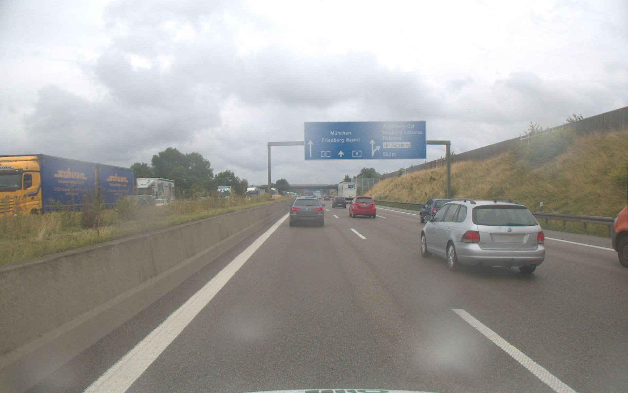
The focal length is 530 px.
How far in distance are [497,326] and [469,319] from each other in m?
0.40

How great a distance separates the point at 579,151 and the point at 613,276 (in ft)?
123

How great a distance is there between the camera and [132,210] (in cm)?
1228

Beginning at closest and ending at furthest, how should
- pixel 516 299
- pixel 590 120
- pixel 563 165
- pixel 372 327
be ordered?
pixel 372 327, pixel 516 299, pixel 563 165, pixel 590 120

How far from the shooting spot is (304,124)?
6102cm

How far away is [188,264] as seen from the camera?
9679 mm

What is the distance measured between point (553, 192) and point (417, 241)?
24.9 meters

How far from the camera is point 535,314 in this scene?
7107mm

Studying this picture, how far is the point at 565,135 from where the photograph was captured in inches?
1899

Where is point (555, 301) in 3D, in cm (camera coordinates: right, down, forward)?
(360, 156, 803)

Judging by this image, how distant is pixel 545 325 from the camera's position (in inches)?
252

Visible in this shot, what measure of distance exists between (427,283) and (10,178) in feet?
96.3

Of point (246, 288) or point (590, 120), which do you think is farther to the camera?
point (590, 120)

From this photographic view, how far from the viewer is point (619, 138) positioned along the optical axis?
40.0 meters

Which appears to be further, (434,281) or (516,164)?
(516,164)

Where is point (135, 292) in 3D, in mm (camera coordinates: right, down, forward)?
(-2350, 1211, 6755)

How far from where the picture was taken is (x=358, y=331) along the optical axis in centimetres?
611

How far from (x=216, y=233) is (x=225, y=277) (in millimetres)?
3220

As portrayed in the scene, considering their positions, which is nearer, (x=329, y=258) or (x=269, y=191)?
(x=329, y=258)

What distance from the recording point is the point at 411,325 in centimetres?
639

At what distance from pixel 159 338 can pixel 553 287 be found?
22.3 ft

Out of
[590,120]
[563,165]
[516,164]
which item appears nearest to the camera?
[563,165]

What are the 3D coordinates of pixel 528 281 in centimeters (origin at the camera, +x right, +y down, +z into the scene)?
(384, 153, 966)
